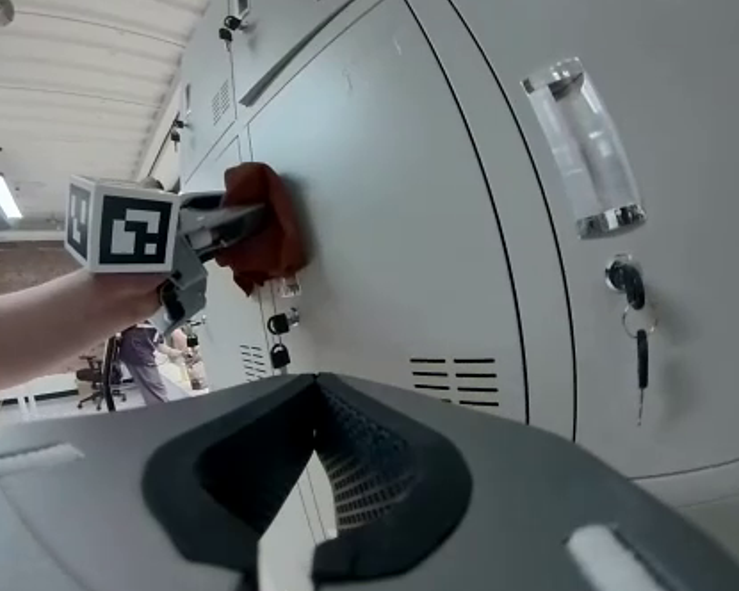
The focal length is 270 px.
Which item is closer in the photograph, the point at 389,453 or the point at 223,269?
the point at 389,453

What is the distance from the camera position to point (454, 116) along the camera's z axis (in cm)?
16.4

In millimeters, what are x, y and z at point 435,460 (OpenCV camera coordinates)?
(17, 40, 64)

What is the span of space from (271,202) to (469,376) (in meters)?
0.247

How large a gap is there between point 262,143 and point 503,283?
12.27 inches

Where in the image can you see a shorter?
(4, 196)

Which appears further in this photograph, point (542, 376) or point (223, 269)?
point (223, 269)

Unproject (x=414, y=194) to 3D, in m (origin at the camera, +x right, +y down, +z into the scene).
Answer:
(0.035, -0.075, 0.195)

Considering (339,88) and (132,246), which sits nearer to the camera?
(132,246)

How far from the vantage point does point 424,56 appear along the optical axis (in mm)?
161

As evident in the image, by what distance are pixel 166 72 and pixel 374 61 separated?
95.59 inches

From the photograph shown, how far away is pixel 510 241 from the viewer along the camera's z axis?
0.165 metres

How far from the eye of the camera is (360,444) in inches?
3.43

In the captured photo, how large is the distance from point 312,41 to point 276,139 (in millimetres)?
124

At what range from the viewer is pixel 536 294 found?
16.3 centimetres

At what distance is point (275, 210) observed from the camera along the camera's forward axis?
262 millimetres

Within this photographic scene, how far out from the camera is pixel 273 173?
0.256m

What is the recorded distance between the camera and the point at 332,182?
237mm
